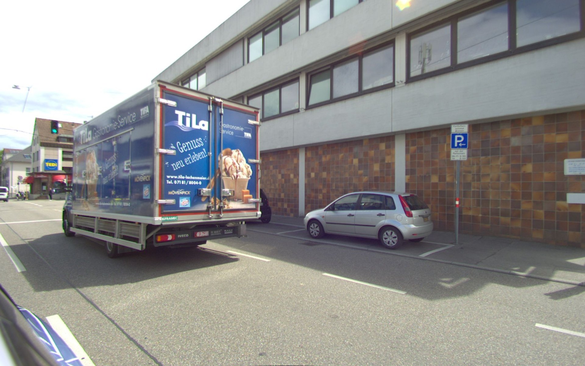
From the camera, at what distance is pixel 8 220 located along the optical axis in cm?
1518

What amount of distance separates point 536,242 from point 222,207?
831cm

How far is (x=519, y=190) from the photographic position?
8518mm

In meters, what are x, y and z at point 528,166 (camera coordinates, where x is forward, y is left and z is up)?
(8.39, -6.63, 0.40)

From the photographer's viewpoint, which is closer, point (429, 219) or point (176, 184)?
point (176, 184)

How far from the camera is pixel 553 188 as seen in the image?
7983 mm

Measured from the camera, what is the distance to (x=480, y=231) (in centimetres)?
921

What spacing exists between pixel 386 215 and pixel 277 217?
11.0ft

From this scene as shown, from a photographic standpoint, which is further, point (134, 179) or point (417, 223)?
point (417, 223)

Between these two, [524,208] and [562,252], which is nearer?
[562,252]

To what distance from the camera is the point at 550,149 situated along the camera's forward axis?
8.02 metres

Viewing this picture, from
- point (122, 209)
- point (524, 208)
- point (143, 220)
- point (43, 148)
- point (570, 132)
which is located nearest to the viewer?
point (143, 220)

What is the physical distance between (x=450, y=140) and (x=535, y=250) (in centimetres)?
394

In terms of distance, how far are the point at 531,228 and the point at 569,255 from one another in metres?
1.43

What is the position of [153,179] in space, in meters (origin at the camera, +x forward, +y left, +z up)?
(4.99, 2.20, 0.03)

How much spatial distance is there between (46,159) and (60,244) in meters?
64.1

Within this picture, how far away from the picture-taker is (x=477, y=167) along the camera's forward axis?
924 centimetres

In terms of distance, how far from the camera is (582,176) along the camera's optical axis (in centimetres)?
756

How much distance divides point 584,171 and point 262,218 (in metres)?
8.02

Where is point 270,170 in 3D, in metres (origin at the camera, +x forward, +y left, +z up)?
(5.81, 0.33, 0.21)

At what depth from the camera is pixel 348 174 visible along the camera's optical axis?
512 inches

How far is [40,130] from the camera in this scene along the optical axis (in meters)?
60.2

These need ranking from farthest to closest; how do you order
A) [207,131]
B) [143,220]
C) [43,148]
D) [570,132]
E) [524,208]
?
[43,148]
[524,208]
[570,132]
[143,220]
[207,131]
